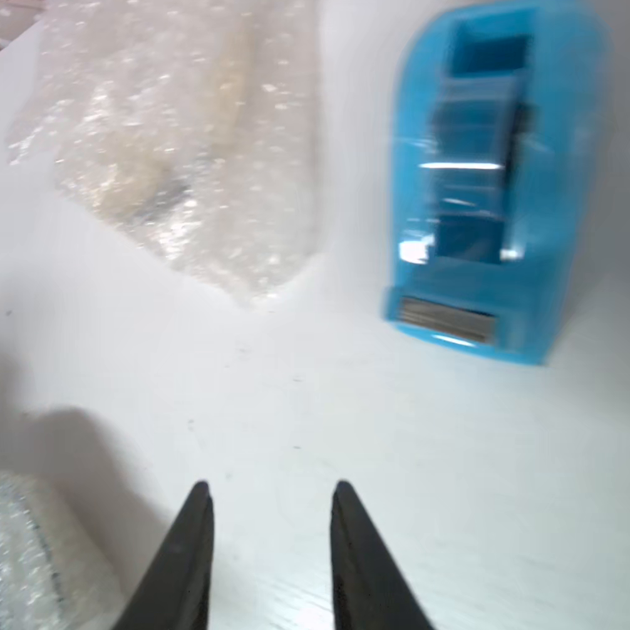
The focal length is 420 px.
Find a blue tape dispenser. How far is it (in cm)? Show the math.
Position in the image: (493, 179)
Edge pixels: (470, 353), (510, 0)
Apparent span = √((510 − 470)² + (353 − 0)²) = 355 px
True span ≈ 9.3 cm
Distance = focal length × true span ÷ apparent span = 420 × 9.3 ÷ 355 = 11.0 cm
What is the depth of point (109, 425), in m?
0.271
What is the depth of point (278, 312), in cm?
20.1
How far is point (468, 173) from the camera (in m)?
0.116
